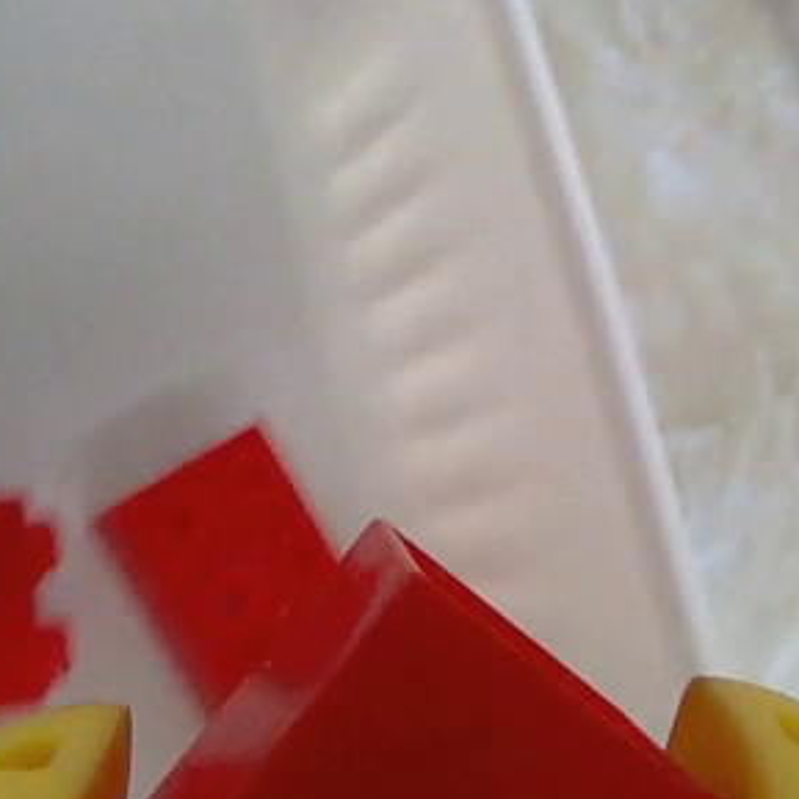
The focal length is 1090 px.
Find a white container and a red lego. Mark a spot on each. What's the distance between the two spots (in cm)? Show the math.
White container: at (37, 100), depth ≈ 21.2 cm
Red lego: at (217, 546), depth ≈ 18.8 cm
Offset across the image ≈ 9.1 cm
Depth offset = 21.2 - 18.8 = 2.4 cm
Straight-line distance = √(offset across the image² + depth offset²) = √(9.1² + 2.4²) = 9.4 cm
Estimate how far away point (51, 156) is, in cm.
21.1
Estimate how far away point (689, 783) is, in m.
0.073
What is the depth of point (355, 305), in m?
0.231
